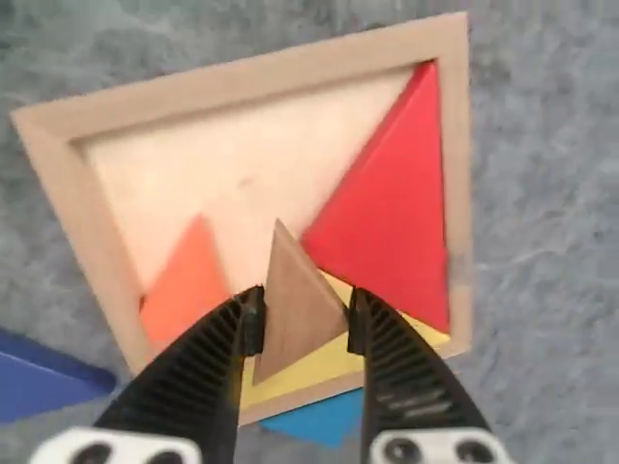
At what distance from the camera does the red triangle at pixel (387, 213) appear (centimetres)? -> 13.9 cm
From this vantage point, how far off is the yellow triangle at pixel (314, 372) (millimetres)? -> 157 mm
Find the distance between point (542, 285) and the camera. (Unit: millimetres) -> 181 mm
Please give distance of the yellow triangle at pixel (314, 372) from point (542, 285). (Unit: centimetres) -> 10.1 cm
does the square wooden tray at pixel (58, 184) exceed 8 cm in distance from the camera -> yes
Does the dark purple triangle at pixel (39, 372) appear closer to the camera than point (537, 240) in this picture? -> yes
